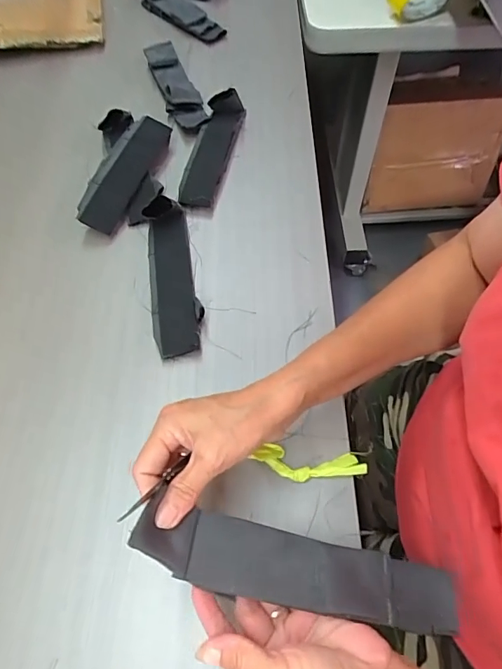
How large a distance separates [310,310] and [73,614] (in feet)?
1.222

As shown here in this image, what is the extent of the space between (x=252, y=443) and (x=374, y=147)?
106.0 cm

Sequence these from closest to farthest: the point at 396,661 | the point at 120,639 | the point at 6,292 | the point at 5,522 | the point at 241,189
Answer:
the point at 396,661 < the point at 120,639 < the point at 5,522 < the point at 6,292 < the point at 241,189

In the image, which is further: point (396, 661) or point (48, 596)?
point (48, 596)

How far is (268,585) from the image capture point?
28.8 cm

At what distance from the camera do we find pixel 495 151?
121.5 centimetres

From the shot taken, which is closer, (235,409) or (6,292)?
(235,409)

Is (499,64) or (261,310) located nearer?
(261,310)

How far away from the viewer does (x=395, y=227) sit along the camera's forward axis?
4.435 ft

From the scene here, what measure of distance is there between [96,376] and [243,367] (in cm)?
16.1

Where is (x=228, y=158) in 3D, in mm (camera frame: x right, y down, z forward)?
(-30, -232, 573)

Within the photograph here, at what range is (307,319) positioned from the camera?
1.515 feet

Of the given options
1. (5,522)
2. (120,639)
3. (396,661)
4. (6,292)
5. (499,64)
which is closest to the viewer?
(396,661)

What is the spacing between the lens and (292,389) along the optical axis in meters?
0.312

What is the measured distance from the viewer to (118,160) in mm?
539

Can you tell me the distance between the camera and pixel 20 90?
669 mm

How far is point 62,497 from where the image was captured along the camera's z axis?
452 mm

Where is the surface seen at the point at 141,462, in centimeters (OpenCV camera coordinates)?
(-7.6, 8.9, 30.2)

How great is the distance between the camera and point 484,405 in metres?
0.257

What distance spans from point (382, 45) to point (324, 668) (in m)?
0.867

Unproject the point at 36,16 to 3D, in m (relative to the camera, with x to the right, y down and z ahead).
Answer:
(-0.351, -0.521, 0.711)

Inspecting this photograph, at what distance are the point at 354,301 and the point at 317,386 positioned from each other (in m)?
1.123

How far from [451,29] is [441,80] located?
527 mm
